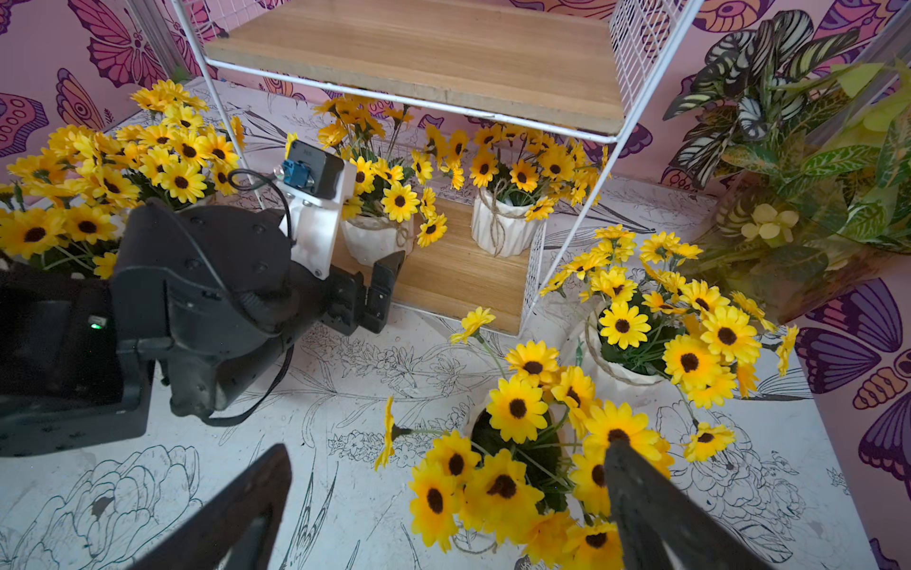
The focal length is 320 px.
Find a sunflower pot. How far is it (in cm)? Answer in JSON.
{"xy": [501, 230], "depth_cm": 42.2}
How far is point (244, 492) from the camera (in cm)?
7.5
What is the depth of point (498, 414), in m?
0.214
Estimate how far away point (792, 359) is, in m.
0.402
